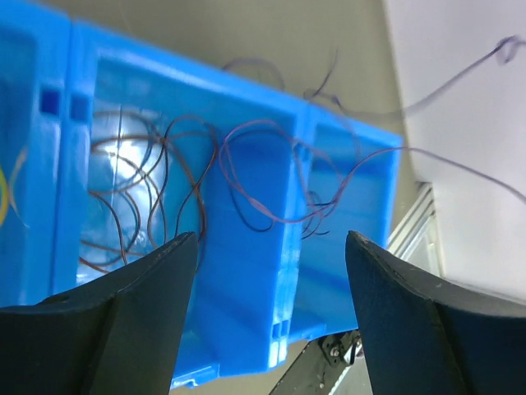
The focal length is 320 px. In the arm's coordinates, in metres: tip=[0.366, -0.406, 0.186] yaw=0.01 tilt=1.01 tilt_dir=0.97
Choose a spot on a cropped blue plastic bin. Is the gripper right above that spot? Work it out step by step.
Cropped blue plastic bin: at (34, 32)
Going straight down, the gripper lands at: (141, 206)
Gap right in the picture ≈ -0.079 m
Gap up in the picture ≈ 0.087 m
Picture right, in the arm's axes = (cos(yaw), sin(yaw)) = (cos(0.01), sin(0.01)) = (1.000, 0.010)
Picture up, in the arm's axes = (-sin(yaw), cos(yaw)) = (-0.010, 1.000)
Move = gap right × picture right + gap up × picture up = -0.079 × (1.000, 0.010) + 0.087 × (-0.010, 1.000) = (-0.080, 0.086) m
New position = tip + move = (0.366, -0.406) + (-0.080, 0.086) = (0.286, -0.320) m
Length of the move = √((-0.080)² + 0.086²) = 0.117 m
Lined up (within 0.02 m)? 0.117 ≥ 0.02, so no
